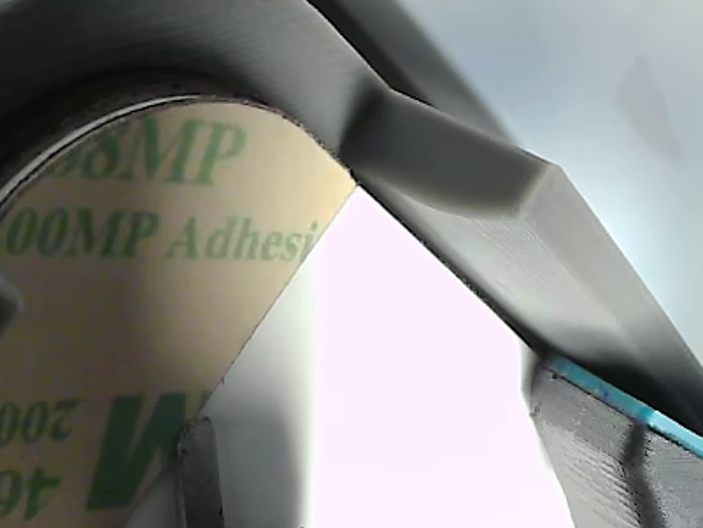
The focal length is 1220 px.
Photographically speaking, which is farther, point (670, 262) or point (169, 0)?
point (670, 262)

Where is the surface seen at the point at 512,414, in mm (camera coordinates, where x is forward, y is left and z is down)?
(149, -20, 19)

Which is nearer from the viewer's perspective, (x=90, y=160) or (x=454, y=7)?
(x=90, y=160)

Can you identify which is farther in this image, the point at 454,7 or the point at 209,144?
the point at 454,7

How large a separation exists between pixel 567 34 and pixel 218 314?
0.700 feet

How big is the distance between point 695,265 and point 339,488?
11.43 inches

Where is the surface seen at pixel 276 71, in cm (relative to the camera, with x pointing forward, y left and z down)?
(10.6, 0.7, -1.7)

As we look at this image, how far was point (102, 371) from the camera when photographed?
98 mm

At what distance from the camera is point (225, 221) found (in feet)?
0.330

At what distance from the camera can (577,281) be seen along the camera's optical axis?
117 mm

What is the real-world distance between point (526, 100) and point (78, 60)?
21.8 centimetres

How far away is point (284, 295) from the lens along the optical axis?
11.1 centimetres

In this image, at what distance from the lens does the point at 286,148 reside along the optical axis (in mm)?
102

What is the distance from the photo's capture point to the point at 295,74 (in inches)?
4.25

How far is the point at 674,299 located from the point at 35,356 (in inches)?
13.05

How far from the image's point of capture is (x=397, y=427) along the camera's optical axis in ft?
0.436

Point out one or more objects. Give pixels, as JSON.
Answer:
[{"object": "protective film", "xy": [67, 421]}]

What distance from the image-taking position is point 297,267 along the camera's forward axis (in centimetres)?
10.9
